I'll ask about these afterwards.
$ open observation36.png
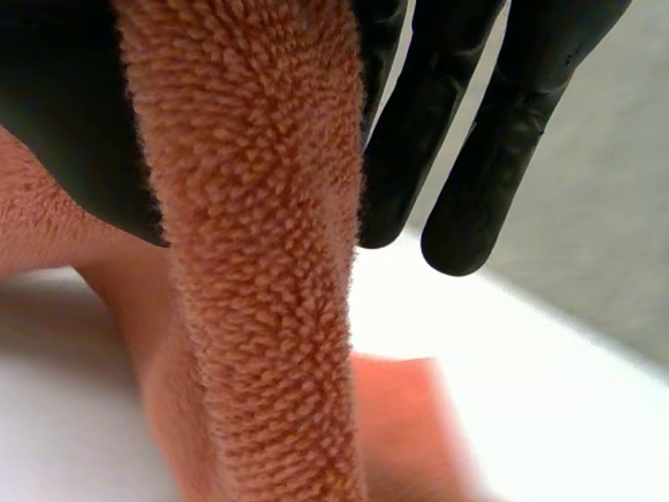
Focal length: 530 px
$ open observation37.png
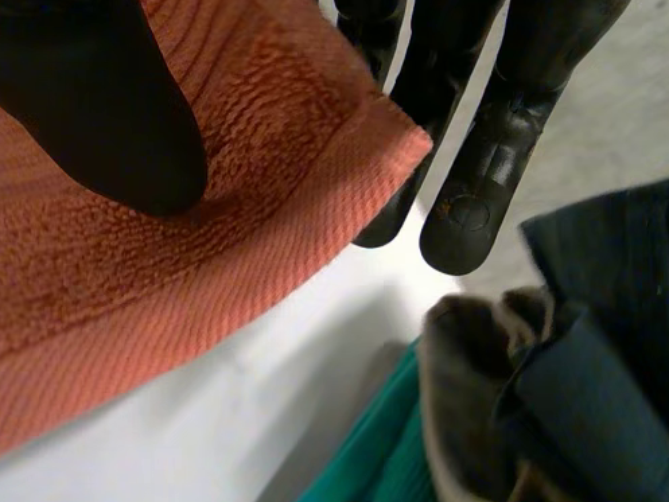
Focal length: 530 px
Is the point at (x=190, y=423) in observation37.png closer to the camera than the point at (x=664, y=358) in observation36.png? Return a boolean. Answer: True
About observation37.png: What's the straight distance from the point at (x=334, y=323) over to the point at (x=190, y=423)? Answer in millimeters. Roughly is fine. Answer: Around 133 mm.
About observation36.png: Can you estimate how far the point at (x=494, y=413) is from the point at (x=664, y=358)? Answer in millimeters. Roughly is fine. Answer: Around 291 mm.
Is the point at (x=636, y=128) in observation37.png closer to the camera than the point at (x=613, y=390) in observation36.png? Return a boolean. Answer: False
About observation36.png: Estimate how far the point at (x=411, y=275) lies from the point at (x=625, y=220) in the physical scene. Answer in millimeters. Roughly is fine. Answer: Around 217 mm.
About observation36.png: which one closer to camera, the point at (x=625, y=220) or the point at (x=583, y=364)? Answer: The point at (x=583, y=364).
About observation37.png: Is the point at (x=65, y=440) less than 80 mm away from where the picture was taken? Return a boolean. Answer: False
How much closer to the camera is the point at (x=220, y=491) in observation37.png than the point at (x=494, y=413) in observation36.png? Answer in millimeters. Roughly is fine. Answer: 108 mm.
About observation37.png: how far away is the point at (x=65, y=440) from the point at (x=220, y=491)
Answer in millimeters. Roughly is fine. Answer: Around 66 mm.
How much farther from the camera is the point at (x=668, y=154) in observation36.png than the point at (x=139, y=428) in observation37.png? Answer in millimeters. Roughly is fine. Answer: 323 mm.
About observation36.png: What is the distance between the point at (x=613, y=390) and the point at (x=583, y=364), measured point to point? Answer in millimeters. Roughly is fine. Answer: Around 35 mm.
